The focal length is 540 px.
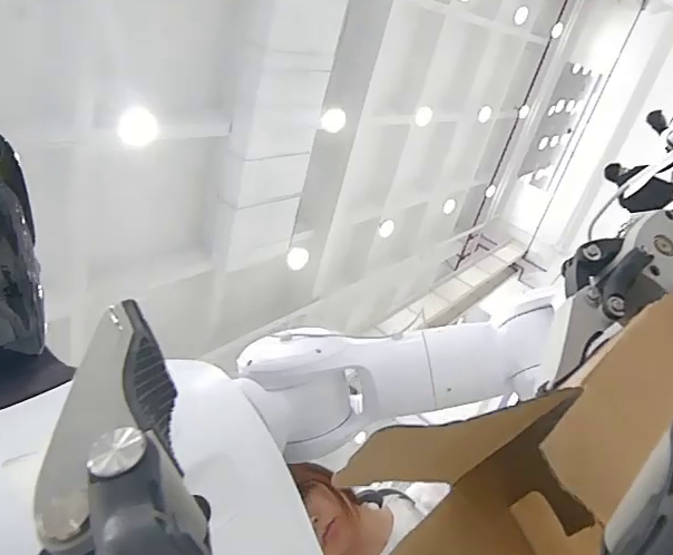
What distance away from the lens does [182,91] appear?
14.068 feet

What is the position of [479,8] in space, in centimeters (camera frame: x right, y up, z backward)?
(152.5, 298.5, -562.6)

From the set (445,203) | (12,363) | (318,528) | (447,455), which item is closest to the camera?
(447,455)

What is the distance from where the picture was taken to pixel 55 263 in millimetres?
4345

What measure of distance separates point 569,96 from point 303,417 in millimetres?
6939

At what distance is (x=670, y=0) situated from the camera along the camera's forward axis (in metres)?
5.322

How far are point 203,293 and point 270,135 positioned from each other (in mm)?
1569

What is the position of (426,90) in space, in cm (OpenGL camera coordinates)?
(91.6, 200.0, -559.9)

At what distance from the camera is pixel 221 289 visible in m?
5.068

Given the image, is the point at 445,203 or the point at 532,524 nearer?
the point at 532,524

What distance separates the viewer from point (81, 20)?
3649 millimetres

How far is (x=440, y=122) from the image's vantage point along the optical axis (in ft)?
19.897

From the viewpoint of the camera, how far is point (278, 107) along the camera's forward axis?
449.6 cm

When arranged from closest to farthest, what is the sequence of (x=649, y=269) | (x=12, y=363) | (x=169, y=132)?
(x=649, y=269), (x=12, y=363), (x=169, y=132)

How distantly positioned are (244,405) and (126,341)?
361mm

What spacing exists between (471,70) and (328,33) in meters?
2.266

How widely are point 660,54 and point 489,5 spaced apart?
6.693 ft

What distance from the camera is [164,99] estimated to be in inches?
166.67

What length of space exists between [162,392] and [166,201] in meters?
4.788

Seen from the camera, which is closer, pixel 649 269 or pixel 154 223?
pixel 649 269

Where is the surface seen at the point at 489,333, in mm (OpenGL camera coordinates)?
(160, -61, -559)

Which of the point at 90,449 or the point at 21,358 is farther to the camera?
the point at 21,358

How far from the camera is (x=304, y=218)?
550.6cm
